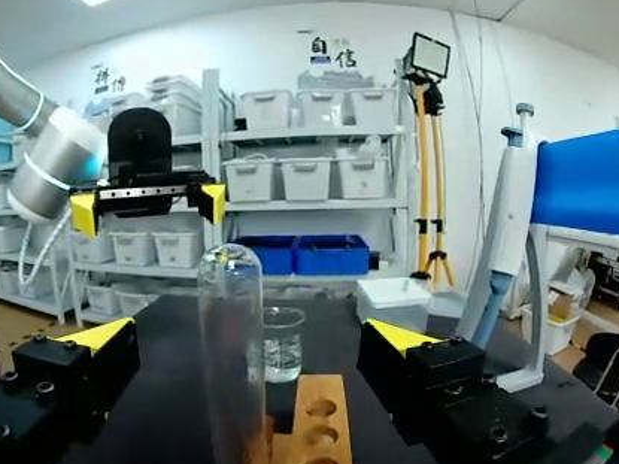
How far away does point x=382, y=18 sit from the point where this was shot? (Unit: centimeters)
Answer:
Close to 216.8 centimeters.
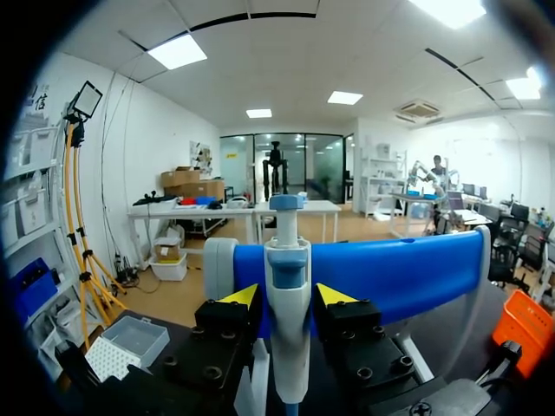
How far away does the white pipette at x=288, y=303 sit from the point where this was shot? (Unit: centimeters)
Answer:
Close to 8.3 centimeters.
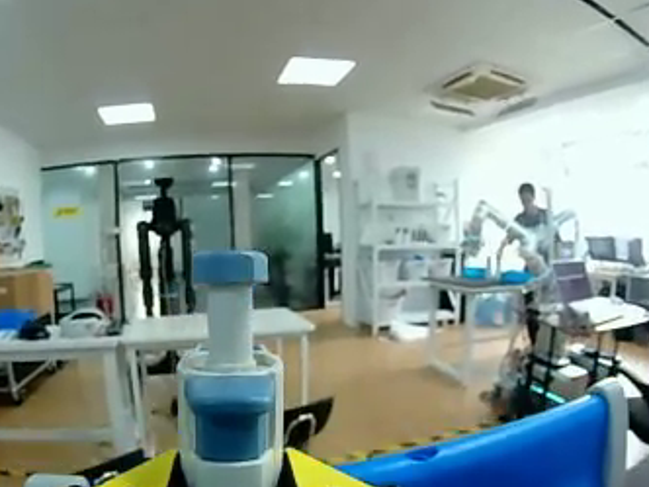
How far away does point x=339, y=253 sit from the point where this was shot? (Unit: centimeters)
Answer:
Close to 607.4 centimeters.
